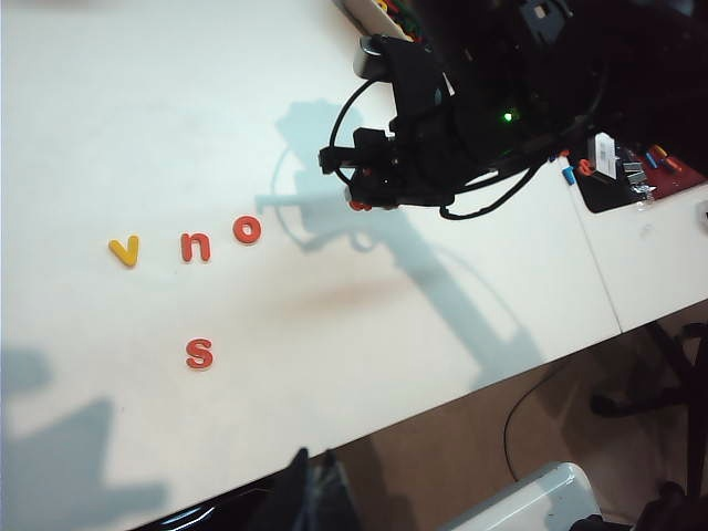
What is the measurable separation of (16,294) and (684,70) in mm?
429

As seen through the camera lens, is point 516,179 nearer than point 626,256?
Yes

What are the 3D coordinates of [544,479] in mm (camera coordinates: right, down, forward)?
(196, 231, 547)

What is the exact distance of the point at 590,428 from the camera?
60.63 inches

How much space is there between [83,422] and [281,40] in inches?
15.95

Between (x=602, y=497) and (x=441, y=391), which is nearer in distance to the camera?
(x=441, y=391)

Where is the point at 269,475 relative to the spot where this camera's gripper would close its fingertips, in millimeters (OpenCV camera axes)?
(-68, 133, 318)

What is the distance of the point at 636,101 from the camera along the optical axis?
22.7 cm

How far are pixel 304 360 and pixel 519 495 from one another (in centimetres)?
27.8

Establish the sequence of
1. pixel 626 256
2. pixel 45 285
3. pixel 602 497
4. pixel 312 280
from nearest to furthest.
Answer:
pixel 45 285
pixel 312 280
pixel 626 256
pixel 602 497

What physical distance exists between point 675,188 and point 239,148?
663mm

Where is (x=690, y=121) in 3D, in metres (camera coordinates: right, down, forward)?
(0.142, -0.063, 0.219)

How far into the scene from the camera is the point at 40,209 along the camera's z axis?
38.8cm

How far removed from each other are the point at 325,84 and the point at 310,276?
0.710ft

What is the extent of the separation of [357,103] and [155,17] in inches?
8.36

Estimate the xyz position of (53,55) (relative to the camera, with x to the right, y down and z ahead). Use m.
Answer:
(-0.261, -0.178, 0.424)

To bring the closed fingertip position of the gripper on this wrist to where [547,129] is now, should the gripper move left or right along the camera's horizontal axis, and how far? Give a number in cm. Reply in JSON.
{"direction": "right", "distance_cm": 10.5}

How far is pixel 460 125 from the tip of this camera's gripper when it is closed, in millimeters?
256

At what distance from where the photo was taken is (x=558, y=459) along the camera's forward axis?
1454 millimetres

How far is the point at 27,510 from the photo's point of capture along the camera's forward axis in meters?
0.335

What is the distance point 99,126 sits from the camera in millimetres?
425

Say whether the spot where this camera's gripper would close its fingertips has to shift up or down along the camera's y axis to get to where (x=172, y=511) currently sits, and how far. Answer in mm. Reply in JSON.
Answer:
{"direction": "down", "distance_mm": 143}

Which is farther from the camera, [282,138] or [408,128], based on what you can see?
[282,138]

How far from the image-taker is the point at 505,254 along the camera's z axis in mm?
590

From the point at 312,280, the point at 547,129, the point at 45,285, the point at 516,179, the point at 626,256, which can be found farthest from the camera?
the point at 626,256

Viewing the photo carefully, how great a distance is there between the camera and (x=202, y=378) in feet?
1.333

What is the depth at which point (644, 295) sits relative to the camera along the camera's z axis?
2.236ft
